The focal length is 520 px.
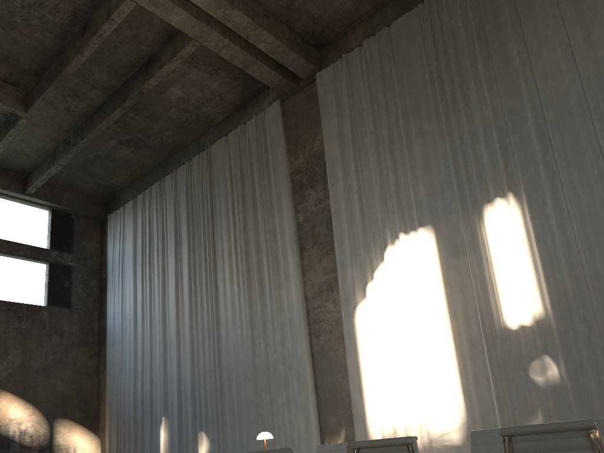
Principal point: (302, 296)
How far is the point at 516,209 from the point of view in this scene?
25.7ft

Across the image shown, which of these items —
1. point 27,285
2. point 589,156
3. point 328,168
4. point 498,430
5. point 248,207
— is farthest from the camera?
point 27,285

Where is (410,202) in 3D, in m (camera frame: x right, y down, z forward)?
(1.90, -1.65, 9.12)

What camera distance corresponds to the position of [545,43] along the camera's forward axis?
7.92 meters

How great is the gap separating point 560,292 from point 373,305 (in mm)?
3112

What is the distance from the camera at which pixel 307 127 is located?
37.2ft

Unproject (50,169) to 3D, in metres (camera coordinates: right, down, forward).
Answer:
(-6.81, -3.44, 14.04)

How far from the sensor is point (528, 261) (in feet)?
24.9

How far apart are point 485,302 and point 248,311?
526cm

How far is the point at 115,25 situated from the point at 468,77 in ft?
21.2

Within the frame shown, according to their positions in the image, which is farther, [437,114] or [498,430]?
[437,114]

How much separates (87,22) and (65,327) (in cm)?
863

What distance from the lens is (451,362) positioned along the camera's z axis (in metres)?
8.14

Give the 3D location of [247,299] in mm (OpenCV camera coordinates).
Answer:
(-1207, 74, 11467)

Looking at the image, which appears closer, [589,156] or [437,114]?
[589,156]

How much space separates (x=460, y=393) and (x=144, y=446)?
8775 mm

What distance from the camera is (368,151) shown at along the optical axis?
9945mm

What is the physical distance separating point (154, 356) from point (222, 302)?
2.91 metres

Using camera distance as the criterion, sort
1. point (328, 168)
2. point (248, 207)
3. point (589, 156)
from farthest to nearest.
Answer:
point (248, 207), point (328, 168), point (589, 156)

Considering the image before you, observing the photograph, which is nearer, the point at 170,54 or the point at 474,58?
the point at 474,58

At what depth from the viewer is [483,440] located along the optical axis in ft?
14.5

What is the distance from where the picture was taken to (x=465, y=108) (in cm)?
865

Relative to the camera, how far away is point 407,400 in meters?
8.53
